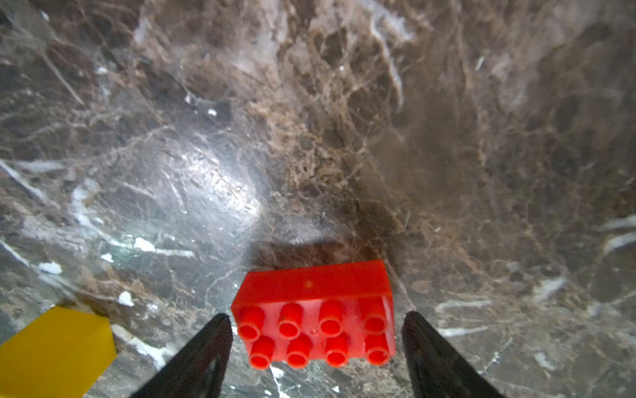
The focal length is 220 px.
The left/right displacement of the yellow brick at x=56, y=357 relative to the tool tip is 12.7 centimeters left.
